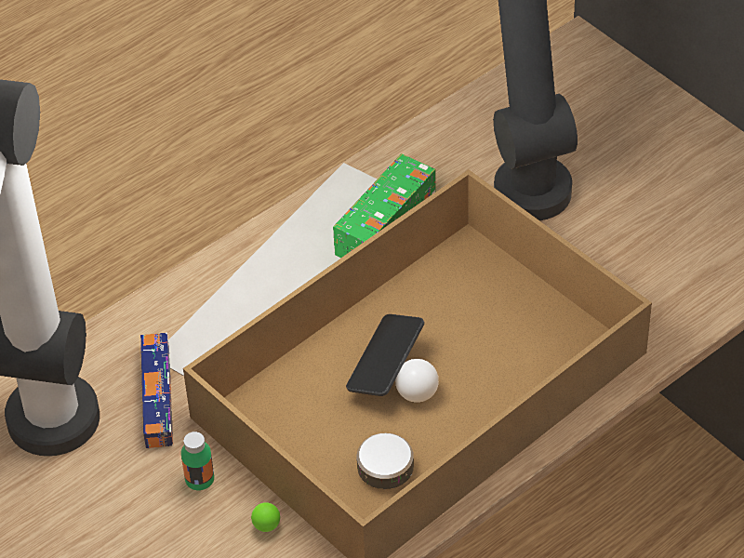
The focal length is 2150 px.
Measure the spot at (483, 235) to the spot at (594, 173), straight line.
a: 0.05 metres b: 0.52 metres c: 0.11 metres d: 0.24 metres
d
I'd like to know the distance between the bottle at (197, 462) and the spot at (673, 416).
a: 2.97 metres b: 1.45 metres c: 0.35 metres d: 0.71 metres
b
Can you measure the box at (156, 391) to the ball at (265, 517)?
a: 0.57 metres b: 0.30 metres
b
Along the viewing direction, how far away is the bottle at (197, 462)?
a: 3.17 metres b: 5.08 metres
a
